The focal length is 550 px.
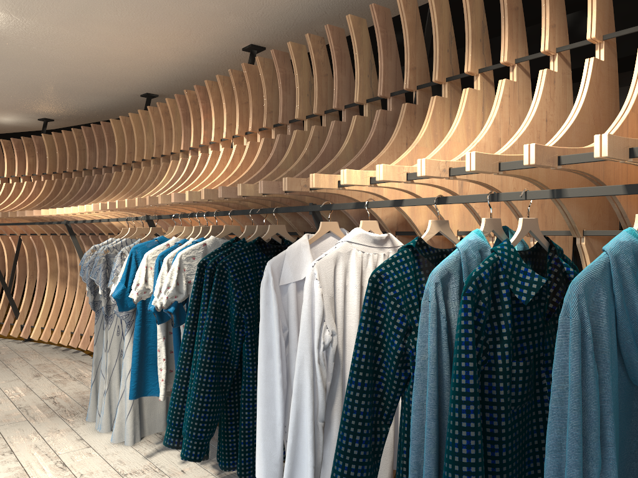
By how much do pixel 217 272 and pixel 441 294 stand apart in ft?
3.88

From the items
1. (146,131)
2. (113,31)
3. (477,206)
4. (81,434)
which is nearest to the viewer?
(477,206)

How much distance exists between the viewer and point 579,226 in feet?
6.48

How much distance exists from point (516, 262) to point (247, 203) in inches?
78.6

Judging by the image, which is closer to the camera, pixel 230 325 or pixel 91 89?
pixel 230 325

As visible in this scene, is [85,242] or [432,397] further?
[85,242]

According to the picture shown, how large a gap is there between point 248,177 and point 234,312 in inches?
58.0

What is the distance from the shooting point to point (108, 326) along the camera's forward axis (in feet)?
12.2

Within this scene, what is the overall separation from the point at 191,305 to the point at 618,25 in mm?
3395

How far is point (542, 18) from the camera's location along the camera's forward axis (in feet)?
7.26

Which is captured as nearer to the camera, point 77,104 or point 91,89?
point 91,89

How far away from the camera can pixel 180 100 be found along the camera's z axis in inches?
187

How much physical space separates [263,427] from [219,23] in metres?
2.85

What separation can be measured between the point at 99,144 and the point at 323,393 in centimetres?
502

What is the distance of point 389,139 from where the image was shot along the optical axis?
2934 mm

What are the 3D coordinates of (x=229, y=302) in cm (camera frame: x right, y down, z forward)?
(-39, 32, 242)

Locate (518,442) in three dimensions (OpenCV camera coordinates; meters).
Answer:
(0.54, 0.58, 1.49)

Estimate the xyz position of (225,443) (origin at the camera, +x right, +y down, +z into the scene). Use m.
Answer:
(-0.43, 0.98, 2.53)

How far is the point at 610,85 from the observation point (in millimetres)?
2128

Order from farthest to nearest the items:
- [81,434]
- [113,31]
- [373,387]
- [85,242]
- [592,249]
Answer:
[85,242] → [113,31] → [81,434] → [592,249] → [373,387]

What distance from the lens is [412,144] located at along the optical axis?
2549mm

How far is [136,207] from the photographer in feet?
12.3

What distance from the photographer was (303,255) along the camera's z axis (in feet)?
7.11
